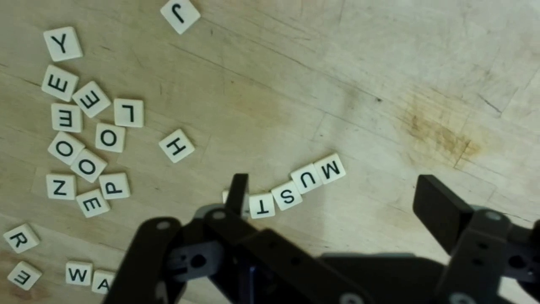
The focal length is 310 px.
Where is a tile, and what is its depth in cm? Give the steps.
Pixel: (60, 37)
Edge pixels: (48, 48), (77, 39)
Size in pixels = sqrt((77 - 48)**2 + (48 - 39)**2) = 30 px
True size ~ 2.0 cm
Distance from the camera = focal length * true size / size in pixels = 310 * 2.0 / 30 = 20.7 cm
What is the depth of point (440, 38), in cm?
20.8
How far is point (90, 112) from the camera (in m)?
0.21
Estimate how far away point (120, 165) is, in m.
0.23
